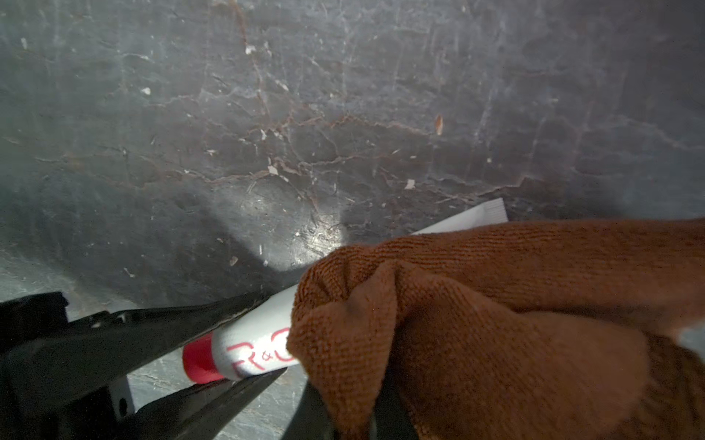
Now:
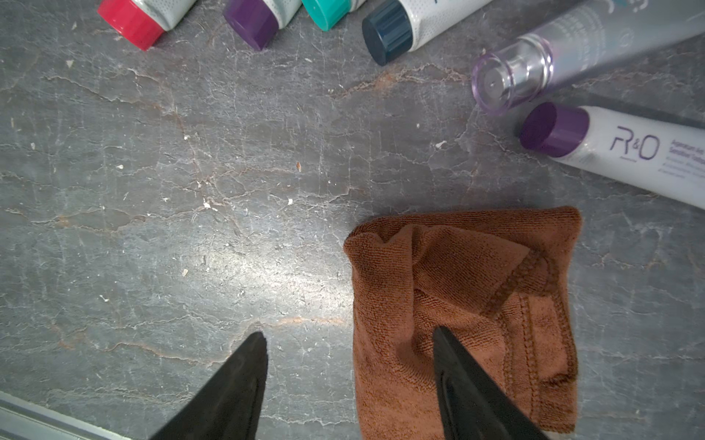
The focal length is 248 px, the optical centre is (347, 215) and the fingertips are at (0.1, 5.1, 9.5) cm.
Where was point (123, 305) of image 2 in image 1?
[153, 286]
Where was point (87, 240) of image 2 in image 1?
[106, 194]
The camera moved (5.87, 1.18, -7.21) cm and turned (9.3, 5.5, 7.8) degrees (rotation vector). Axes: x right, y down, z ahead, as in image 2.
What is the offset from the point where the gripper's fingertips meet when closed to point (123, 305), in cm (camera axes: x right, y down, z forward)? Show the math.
Match in image 1: (153, 286)
Lens distortion: small
With the camera's turn undone = (153, 286) rotated by (-9.3, -5.5, -7.8) degrees = (111, 374)
Shift in y = 374 - 305 = 69 px
Pixels from centre = 374 - 215 = 159 px
Depth = (focal length * move down - pixels from centre * move ahead) / shift = (248 * 1.18 - 159 * (-7.21)) / 69 = (292.64 - (-1146.39)) / 69 = 1439.03 / 69 = 20.9 cm
Right of the camera: about -19.0 cm
Down from the camera: about 7.1 cm
From the fingertips = (right, down, depth) - fingertips = (-19.0, 7.1, 20.9) - (0.1, 5.1, 9.5) = (-19.1, 2.0, 11.4) cm
Would closing now pinch that exact spot? no
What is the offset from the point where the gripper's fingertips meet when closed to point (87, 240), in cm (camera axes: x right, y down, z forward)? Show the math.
Match in image 1: (106, 194)
Lens distortion: small
With the camera's turn undone = (106, 194) rotated by (-9.3, -5.5, -7.8) degrees = (54, 273)
Shift in x = 54 - 87 = -33 px
Pixels from centre = 54 - 347 = -293 px
Depth = (focal length * move right - pixels from centre * move ahead) / shift = (248 * 5.87 - (-293) * (-7.21)) / (-33) = (1455.76 - 2112.53) / (-33) = -656.77 / (-33) = 19.9 cm
Right of the camera: about -21.0 cm
Down from the camera: about 1.9 cm
From the fingertips = (right, down, depth) - fingertips = (-21.0, 1.9, 19.9) - (0.1, 5.1, 9.5) = (-21.1, -3.2, 10.4) cm
Would closing now pinch that exact spot? no
